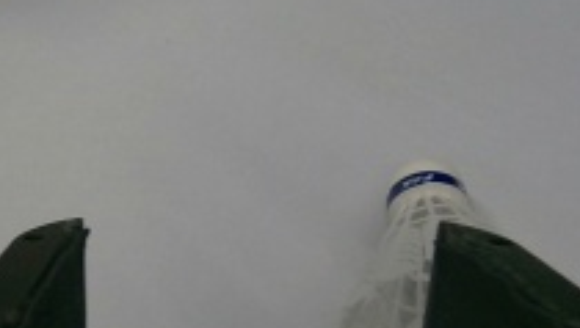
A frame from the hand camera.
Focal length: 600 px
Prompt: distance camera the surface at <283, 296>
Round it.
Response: 8 in

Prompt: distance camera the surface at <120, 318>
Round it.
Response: 8 in

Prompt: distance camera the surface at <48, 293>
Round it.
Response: 3 in

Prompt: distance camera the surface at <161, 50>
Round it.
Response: 11 in

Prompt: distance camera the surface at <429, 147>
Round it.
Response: 9 in

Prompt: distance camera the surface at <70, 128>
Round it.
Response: 10 in

